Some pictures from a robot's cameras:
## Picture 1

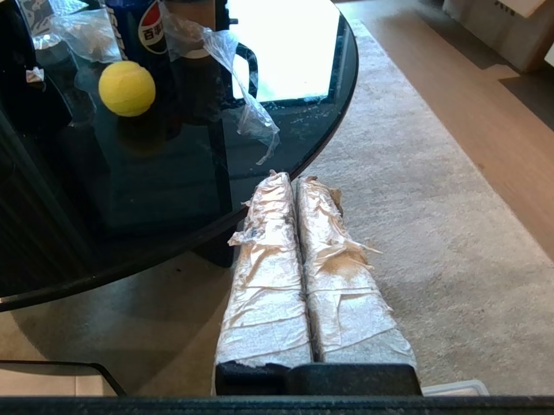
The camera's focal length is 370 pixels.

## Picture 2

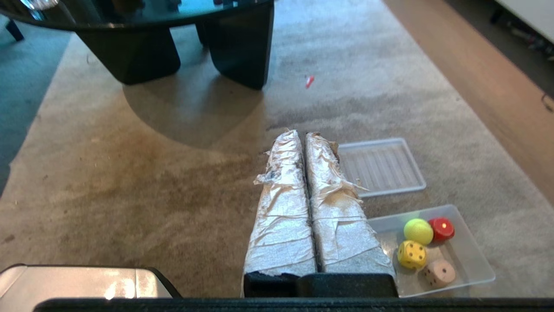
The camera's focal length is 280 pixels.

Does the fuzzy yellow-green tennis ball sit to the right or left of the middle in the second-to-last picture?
left
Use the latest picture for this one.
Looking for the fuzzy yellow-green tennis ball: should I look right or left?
right
